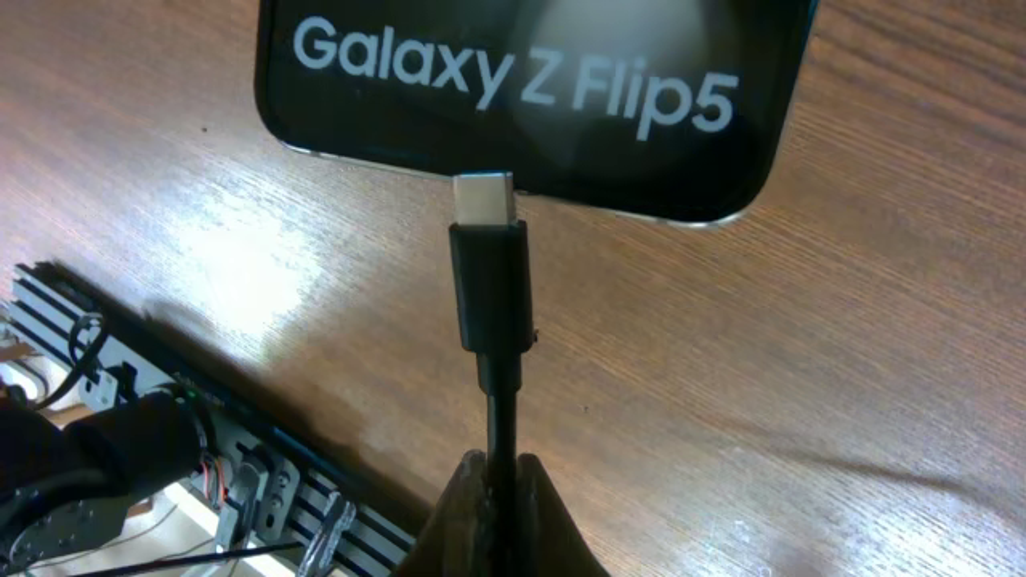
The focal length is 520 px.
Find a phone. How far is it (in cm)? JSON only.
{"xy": [614, 98], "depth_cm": 6.2}
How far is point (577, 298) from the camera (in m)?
0.286
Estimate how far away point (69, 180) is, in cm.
40.5
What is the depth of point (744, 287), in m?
0.257
